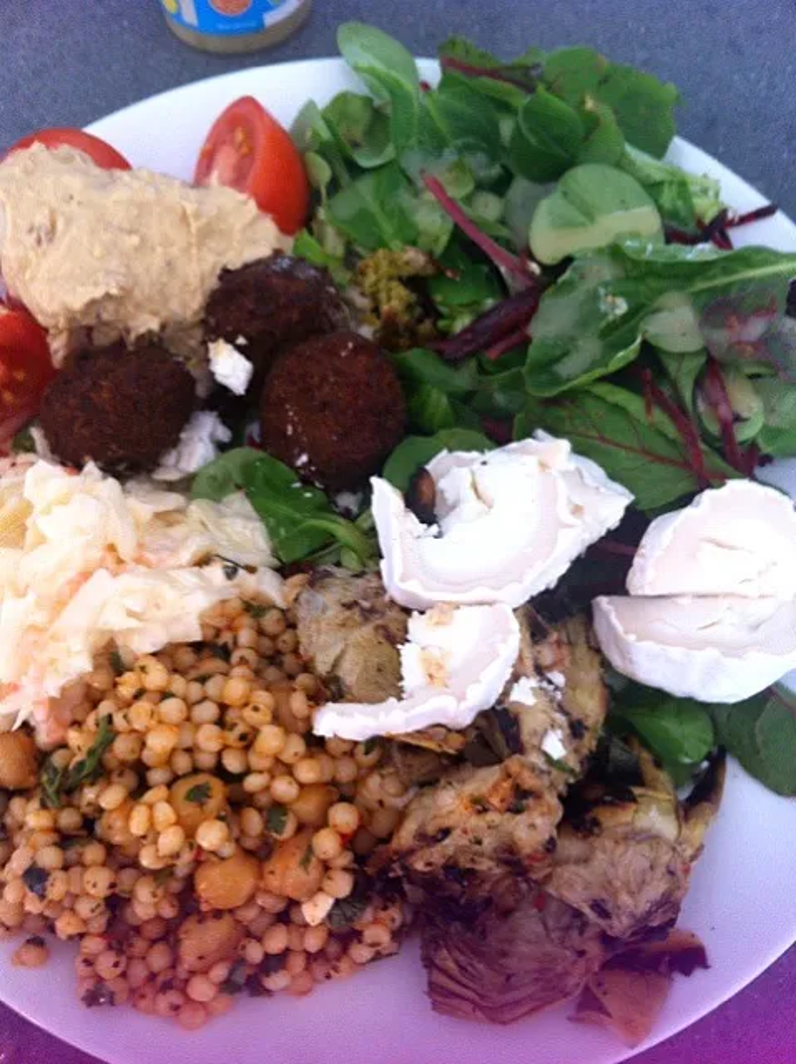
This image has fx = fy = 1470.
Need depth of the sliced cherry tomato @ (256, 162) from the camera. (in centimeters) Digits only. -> 38.8
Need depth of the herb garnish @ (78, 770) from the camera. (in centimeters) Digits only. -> 34.5
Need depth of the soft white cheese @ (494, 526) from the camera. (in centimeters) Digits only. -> 34.4
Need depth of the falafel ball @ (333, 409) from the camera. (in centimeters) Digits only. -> 36.2
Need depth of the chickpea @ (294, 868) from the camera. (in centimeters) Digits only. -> 33.9
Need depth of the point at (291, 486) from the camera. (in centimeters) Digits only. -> 37.4
